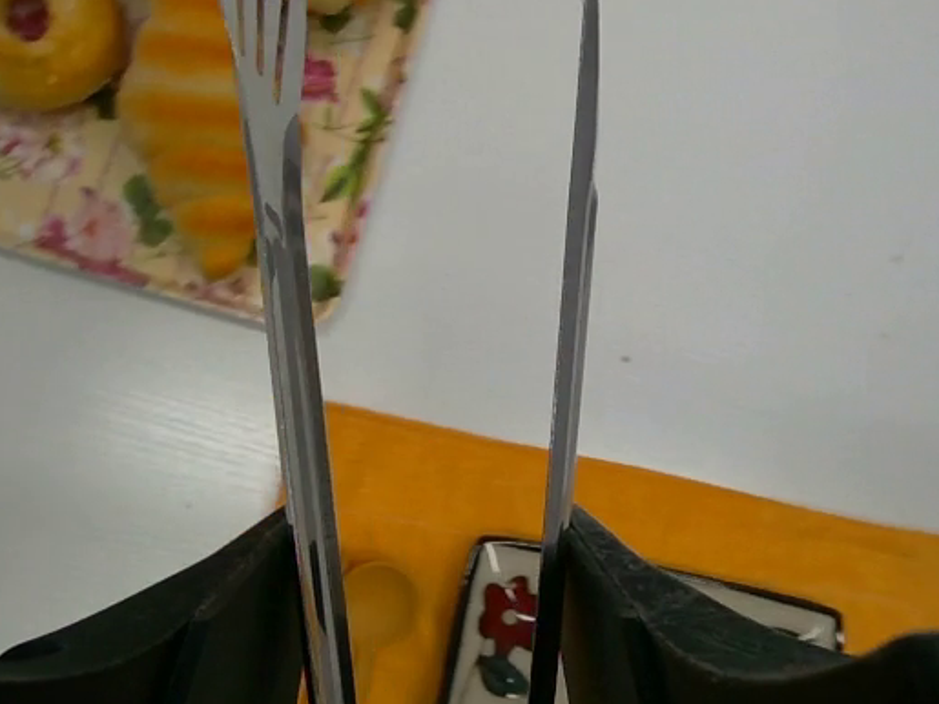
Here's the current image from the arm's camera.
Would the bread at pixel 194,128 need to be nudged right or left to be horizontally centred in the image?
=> Right.
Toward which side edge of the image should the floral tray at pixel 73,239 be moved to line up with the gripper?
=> Right.
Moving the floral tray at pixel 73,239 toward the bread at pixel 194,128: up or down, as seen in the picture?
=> Up.
